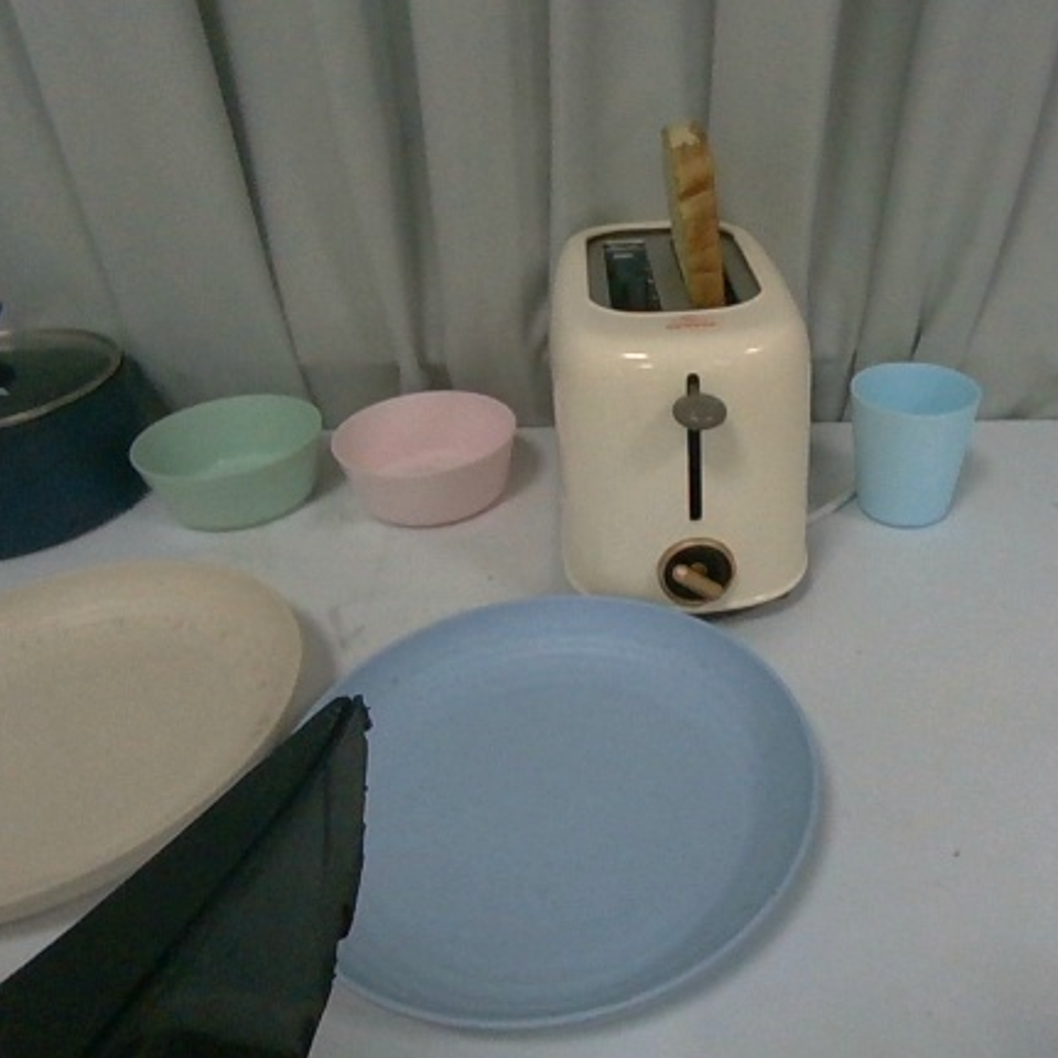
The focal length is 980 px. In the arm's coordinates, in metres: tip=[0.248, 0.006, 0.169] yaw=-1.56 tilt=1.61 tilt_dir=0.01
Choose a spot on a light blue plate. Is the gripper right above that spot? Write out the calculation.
Light blue plate: at (592, 772)
Spot straight below the gripper: below the picture
Error right in the picture ≈ -0.040 m
Error up in the picture ≈ 0.244 m
Picture right, in the arm's axes = (cos(yaw), sin(yaw)) = (cos(-1.56), sin(-1.56)) = (0.011, -1.000)
Picture up, in the arm's axes = (-sin(yaw), cos(yaw)) = (1.000, 0.011)
Move = error right × picture right + error up × picture up = -0.040 × (0.011, -1.000) + 0.244 × (1.000, 0.011) = (0.244, 0.043) m
New position = tip + move = (0.248, 0.006) + (0.244, 0.043) = (0.492, 0.049) m
Length of the move = √(0.244² + 0.043²) = 0.248 m
Lined up (within 0.02 m)? 0.248 ≥ 0.02, so no
